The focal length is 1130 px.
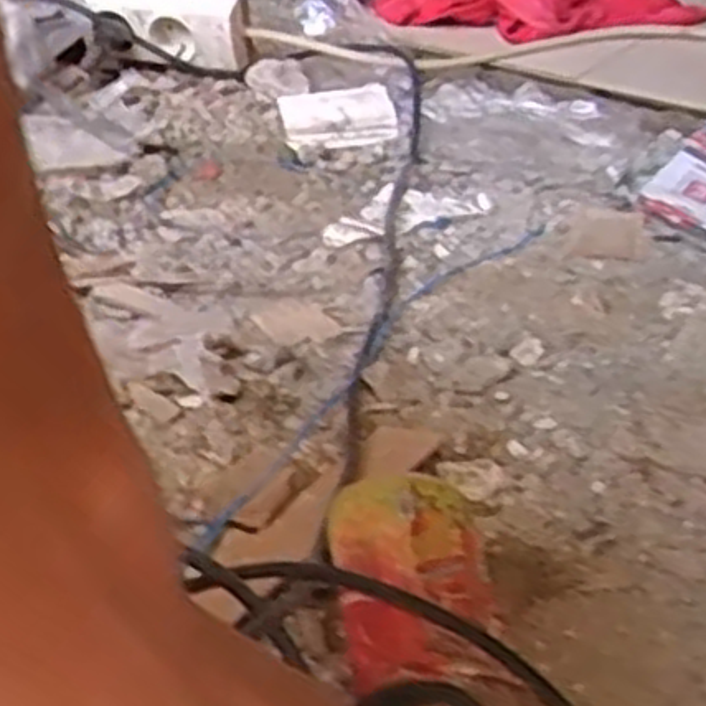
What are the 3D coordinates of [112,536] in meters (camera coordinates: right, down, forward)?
(-0.030, 0.023, 0.143)

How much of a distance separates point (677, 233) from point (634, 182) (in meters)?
0.068

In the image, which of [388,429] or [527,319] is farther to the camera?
[527,319]

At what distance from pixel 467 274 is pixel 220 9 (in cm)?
36.3

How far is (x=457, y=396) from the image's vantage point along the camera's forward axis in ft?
1.893

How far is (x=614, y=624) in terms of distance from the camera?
45.5 centimetres

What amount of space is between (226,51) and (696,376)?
501 millimetres

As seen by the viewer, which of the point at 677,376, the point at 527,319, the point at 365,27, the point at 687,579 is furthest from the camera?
the point at 365,27

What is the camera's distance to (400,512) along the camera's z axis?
43.5 cm

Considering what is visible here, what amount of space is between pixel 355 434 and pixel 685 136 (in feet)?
1.259

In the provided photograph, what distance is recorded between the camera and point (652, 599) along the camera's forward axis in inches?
18.14

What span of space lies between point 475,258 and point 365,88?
0.249 metres

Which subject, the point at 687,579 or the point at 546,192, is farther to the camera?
the point at 546,192

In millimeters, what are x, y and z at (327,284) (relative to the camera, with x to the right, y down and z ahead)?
(-15, -41, 683)

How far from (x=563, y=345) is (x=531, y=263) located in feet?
0.302

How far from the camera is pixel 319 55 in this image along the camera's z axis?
0.922 m

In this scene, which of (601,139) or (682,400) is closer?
(682,400)

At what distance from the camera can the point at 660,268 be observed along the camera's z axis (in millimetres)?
689

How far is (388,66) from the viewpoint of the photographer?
889mm

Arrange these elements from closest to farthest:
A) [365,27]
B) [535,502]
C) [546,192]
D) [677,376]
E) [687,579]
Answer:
[687,579] → [535,502] → [677,376] → [546,192] → [365,27]

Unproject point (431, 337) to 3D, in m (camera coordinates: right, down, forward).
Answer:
(0.043, -0.009, 0.626)

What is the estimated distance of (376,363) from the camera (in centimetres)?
59.7

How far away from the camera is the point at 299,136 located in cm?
86.0
